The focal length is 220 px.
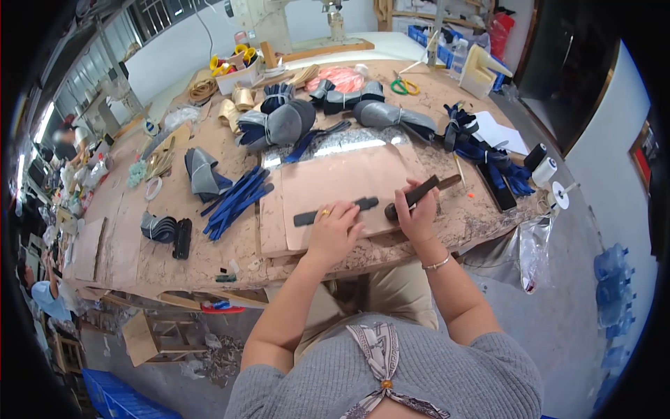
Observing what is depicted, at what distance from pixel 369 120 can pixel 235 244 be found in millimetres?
469

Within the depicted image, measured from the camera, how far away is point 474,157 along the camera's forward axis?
0.50 m

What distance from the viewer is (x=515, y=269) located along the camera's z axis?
18.14 inches

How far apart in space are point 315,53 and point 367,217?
0.82 metres

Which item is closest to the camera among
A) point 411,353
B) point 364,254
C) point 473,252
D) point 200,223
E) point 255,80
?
point 411,353

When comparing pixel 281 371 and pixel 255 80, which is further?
pixel 255 80

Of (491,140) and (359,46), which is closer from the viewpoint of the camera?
(491,140)

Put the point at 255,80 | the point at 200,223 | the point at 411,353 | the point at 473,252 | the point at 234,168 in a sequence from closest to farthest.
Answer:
the point at 411,353 < the point at 200,223 < the point at 234,168 < the point at 473,252 < the point at 255,80

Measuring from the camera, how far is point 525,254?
437 mm

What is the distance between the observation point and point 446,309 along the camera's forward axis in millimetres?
335

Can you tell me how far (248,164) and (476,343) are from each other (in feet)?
2.11

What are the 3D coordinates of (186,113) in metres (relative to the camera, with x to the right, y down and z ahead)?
(-0.594, -0.372, 0.639)

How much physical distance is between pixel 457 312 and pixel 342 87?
0.72 metres

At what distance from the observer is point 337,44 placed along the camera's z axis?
0.82m

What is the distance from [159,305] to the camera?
3.184ft

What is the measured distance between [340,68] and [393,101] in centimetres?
25.4

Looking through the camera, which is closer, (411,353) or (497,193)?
(411,353)

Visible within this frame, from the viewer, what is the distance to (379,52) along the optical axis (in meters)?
0.78

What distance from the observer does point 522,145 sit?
0.51 meters

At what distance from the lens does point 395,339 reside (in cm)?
24.5

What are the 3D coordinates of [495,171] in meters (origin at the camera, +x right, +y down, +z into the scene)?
(0.418, -0.094, 0.447)

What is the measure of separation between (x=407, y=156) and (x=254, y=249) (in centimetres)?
41.9

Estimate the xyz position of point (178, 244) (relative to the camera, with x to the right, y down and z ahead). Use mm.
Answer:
(-408, 97, 439)
